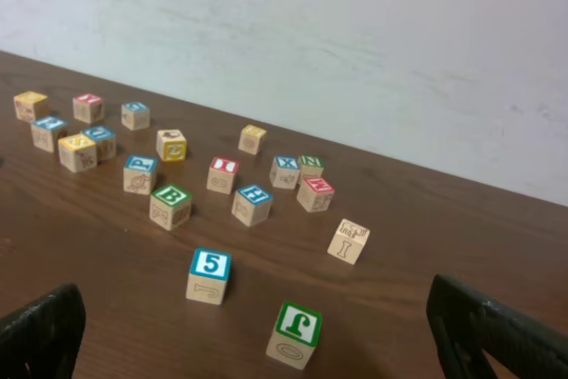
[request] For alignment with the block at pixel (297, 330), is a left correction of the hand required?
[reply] No
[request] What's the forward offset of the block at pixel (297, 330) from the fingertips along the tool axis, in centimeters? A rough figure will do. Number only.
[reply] 10
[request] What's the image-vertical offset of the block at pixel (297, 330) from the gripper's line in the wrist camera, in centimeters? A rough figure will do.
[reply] down 12
